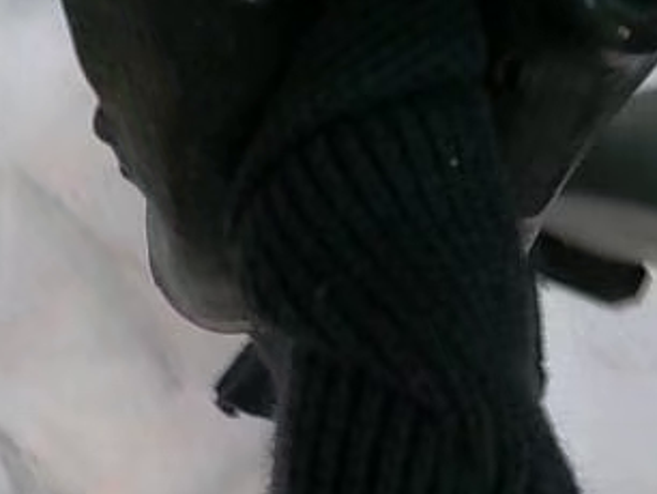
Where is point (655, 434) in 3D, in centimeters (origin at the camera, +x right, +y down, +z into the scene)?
(31.7, 18.3, 83.2)

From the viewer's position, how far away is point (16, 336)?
2.487ft

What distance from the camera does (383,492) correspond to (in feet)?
0.184

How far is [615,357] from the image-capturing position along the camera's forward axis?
829 millimetres

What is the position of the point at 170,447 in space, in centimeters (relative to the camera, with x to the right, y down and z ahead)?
(-14.5, 18.3, 76.6)

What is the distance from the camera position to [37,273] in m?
0.760

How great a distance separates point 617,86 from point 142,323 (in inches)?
28.77

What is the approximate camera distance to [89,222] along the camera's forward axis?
2.517 ft

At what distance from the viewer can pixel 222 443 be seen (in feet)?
2.529

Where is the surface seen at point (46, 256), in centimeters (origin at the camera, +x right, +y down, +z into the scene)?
(-25.2, 0.9, 76.1)

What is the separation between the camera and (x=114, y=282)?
770 mm

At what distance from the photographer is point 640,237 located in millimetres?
325

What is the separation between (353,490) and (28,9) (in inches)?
30.89

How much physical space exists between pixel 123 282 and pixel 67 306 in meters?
0.054

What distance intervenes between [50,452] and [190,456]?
128mm

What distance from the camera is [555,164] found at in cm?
7.5
